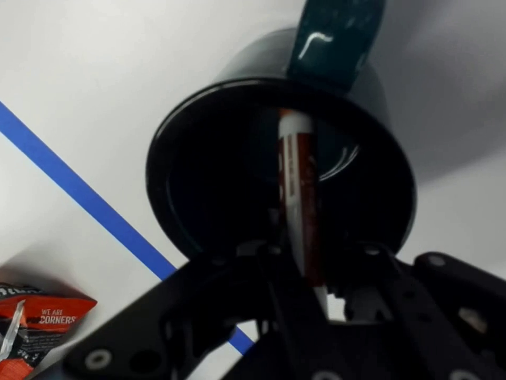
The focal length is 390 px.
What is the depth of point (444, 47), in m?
0.192
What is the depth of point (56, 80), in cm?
25.6
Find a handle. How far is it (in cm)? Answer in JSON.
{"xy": [338, 27], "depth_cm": 11.6}
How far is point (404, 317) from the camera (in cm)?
8.9
